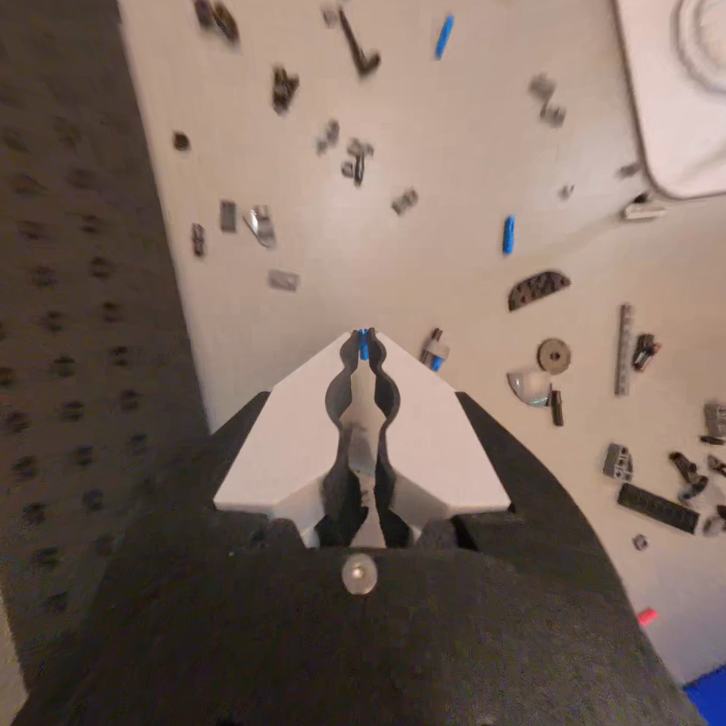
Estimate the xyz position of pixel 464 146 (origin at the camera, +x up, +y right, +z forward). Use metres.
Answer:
(0.142, 0.067, 0.200)

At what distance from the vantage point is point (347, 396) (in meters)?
0.107

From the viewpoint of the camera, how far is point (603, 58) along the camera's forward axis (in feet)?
0.717

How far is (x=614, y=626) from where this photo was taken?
47 mm

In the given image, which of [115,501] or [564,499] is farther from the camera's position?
[115,501]

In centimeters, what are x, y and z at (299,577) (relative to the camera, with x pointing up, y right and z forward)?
(-3.4, -1.0, 4.9)

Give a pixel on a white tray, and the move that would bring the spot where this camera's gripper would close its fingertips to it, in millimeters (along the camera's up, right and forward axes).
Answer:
(687, 98), offset (181, 240, 73)

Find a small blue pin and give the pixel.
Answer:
[363,345]

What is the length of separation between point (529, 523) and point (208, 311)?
0.176 m

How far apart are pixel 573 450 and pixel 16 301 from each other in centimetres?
32.3

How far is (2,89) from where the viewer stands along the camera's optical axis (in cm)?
13.9

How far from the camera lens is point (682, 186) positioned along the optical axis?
22.3 cm

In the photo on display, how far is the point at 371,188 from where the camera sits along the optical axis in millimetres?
190

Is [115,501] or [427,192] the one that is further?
[427,192]

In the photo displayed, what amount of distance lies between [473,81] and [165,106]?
19.1 cm

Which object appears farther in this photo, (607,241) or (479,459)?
(607,241)

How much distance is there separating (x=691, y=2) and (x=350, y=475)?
1.353 ft

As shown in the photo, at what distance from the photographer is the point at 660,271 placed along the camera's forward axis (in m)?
0.223

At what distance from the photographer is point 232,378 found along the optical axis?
174 mm
